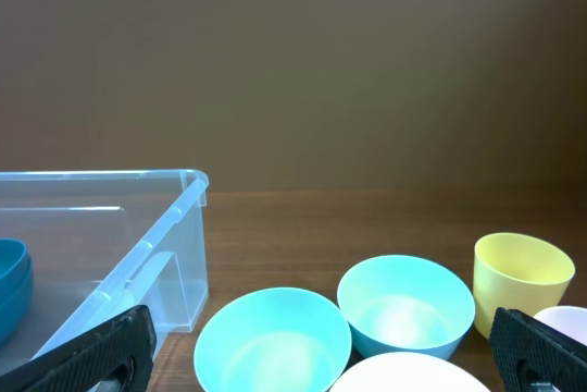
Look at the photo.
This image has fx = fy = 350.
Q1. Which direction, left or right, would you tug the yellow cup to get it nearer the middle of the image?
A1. left

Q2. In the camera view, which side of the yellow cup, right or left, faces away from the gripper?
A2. right

